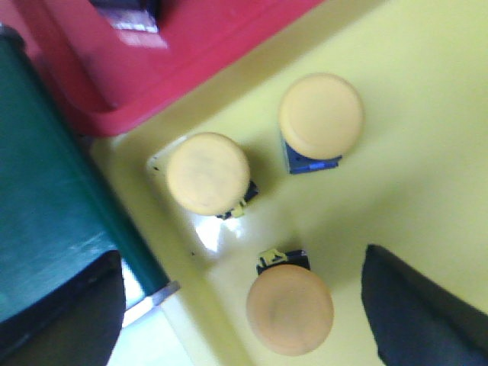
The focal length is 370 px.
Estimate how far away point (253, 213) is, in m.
0.240
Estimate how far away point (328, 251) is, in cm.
23.4
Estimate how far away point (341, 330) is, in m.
0.229
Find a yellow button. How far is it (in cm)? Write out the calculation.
Location: (321, 110)
Edge pixels: (321, 73), (321, 158)
Apparent size = 158 − 73 = 85 px
Actual size ≈ 3.8 cm
Distance from the camera = focal length × actual size / apparent size = 370 × 3.8 / 85 = 16.5 cm
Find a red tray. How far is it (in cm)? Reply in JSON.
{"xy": [110, 78], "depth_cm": 25.7}
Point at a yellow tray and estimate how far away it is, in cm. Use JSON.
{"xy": [407, 192], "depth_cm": 23.2}
